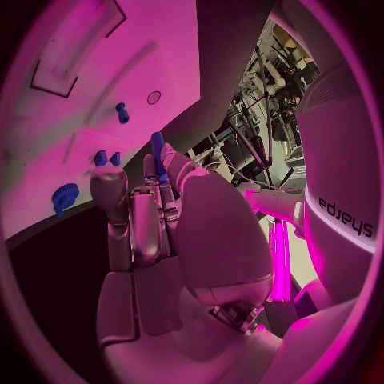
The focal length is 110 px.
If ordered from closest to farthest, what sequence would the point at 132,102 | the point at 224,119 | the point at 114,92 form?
the point at 114,92 < the point at 132,102 < the point at 224,119

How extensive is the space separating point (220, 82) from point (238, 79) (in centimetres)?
7.5

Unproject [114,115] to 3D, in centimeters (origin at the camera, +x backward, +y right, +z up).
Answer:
(-10.9, -10.0, 8.1)

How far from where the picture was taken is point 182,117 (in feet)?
0.83

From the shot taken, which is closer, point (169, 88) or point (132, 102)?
point (132, 102)

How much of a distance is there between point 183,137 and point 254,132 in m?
0.49

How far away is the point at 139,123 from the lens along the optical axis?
16.2 centimetres

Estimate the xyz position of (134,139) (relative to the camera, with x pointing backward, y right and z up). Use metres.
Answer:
(-0.194, -0.111, 0.086)

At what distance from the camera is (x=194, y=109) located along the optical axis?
253mm

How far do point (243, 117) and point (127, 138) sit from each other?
79.1 cm

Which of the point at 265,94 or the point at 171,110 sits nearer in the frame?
the point at 171,110

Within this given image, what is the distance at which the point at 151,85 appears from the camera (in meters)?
0.11

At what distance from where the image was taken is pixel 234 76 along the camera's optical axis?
19.6 centimetres

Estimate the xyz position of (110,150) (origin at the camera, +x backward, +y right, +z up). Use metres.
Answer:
(-0.161, -0.143, 0.060)

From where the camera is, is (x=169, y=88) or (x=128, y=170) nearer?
(x=169, y=88)

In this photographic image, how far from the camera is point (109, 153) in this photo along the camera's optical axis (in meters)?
0.16

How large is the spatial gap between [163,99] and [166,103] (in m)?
0.01

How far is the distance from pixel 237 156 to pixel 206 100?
135.7 cm

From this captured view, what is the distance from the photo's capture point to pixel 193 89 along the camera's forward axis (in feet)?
0.57

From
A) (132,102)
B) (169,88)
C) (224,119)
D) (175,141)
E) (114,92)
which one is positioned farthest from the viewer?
(224,119)

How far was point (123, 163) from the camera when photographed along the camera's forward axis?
9.51 inches

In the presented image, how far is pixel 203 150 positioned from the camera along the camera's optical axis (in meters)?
1.64

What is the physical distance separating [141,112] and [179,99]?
0.08 meters
